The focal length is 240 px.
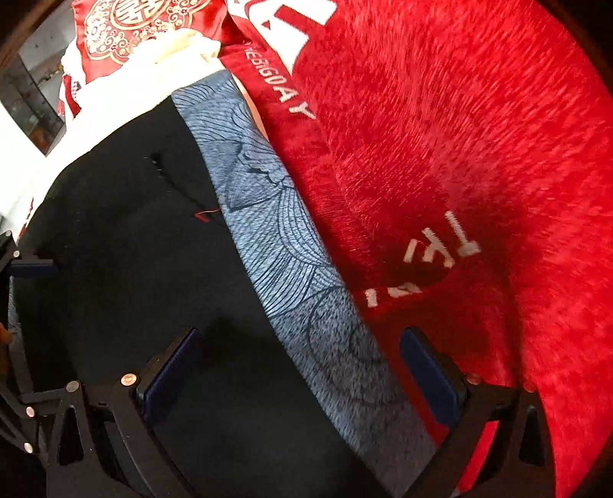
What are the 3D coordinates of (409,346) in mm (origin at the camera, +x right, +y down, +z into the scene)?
(54, 44, 104)

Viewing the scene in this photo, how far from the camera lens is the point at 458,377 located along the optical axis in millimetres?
68

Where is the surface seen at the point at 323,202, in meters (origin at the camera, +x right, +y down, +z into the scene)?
(0.016, -0.043, 0.175)

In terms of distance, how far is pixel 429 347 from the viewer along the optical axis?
0.298 ft

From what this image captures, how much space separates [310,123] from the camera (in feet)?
0.616

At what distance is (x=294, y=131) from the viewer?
0.187 meters

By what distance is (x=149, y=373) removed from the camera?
69 mm

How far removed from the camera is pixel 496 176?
3.29 inches

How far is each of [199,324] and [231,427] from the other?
0.072 metres

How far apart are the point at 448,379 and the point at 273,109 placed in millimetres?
244

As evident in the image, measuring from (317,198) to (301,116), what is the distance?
8.9cm

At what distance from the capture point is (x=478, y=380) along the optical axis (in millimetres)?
62

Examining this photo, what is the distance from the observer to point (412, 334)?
0.102 metres

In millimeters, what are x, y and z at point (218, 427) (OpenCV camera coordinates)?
(-55, 111, 118)
